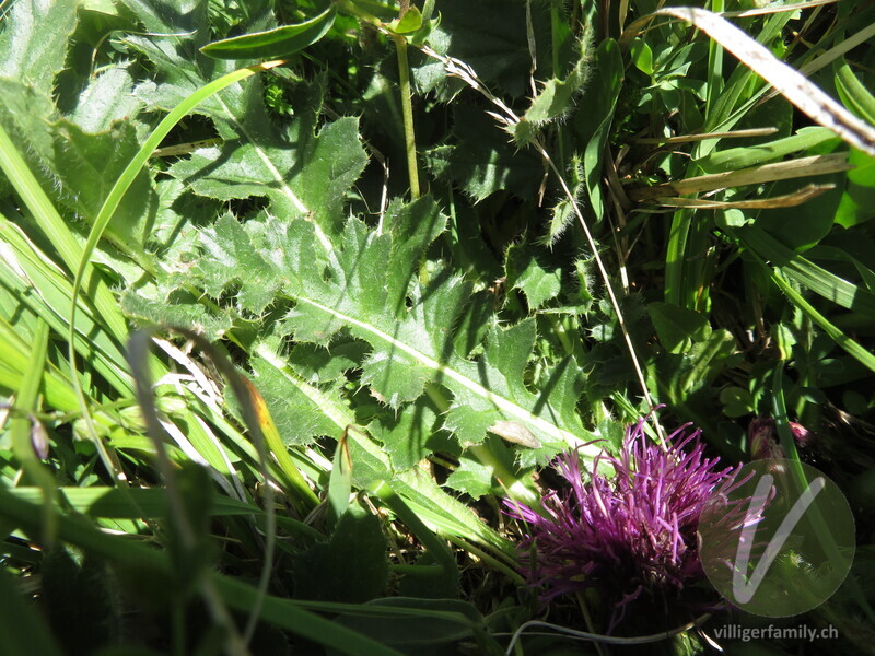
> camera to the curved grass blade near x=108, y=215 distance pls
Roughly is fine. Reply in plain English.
It's 0.16 m away.
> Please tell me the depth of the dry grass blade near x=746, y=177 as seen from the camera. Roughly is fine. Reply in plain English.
0.16 m.
